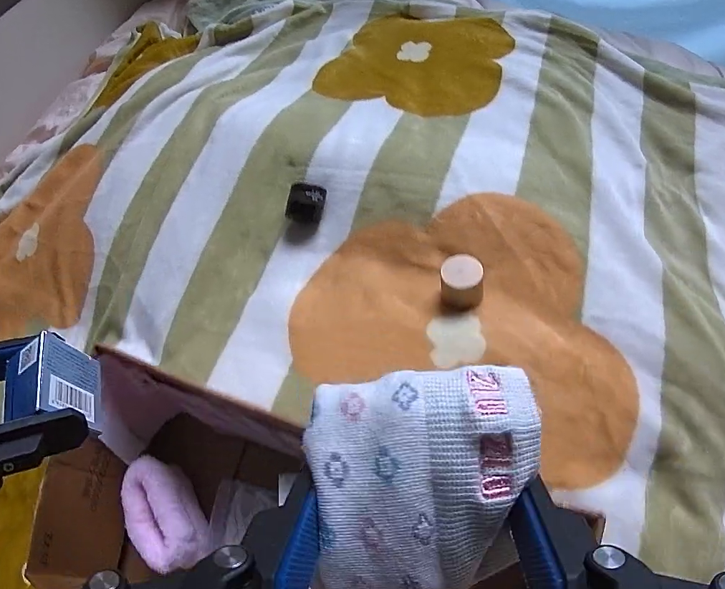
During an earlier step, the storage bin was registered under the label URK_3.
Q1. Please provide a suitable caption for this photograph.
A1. A gripper holds a patterned knit item above an open box beside a colourful blanket.

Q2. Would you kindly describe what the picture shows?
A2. The picture shows a gripper holding a white knit item over an open brown box containing a fuzzy pink item, with a small black object and a wooden cylinder resting on a striped, flowered blanket.

Q3. What's the z-distance of the pink fuzzy scrunchie at (161, 522) from the camera? Measure in millimetres.
A3. approx. 233 mm

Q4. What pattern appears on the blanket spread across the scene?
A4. The blanket has green and white stripes with large orange and mustard flowers.

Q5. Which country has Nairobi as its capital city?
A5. Kenya

Q6. How far is it from the surface at (365, 238) over to the wooden cylinder at (461, 281)? Measure in millimetres.
A6. approx. 107 mm

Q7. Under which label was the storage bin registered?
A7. URK_3

Q8. Camera distance of the surface at (715, 319)? Measure in millimetres.
A8. approx. 268 mm

